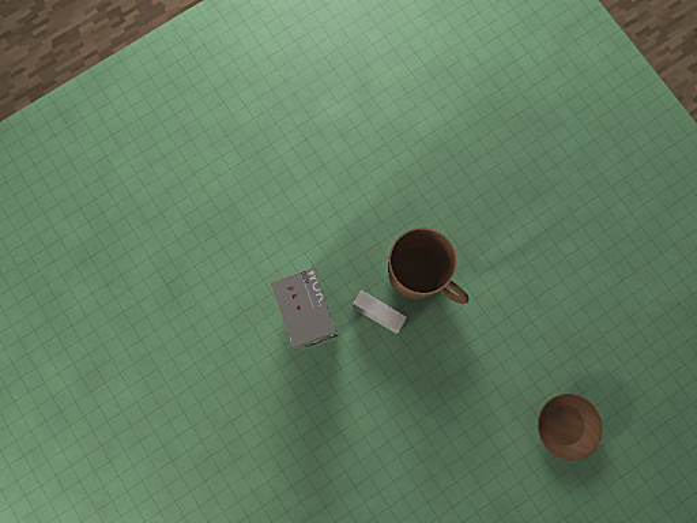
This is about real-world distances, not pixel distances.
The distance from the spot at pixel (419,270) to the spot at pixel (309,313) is 22.7 cm.
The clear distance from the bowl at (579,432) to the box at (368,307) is 22.2 cm.
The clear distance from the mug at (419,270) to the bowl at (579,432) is 17.7 cm.
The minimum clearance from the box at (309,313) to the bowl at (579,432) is 29.4 cm.
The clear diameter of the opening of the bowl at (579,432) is 8.5 cm.
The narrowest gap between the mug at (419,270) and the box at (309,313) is 9.2 cm.
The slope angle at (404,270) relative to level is 0 deg.
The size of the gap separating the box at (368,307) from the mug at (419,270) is 2.5 cm.
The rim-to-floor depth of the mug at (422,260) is 10.7 cm.
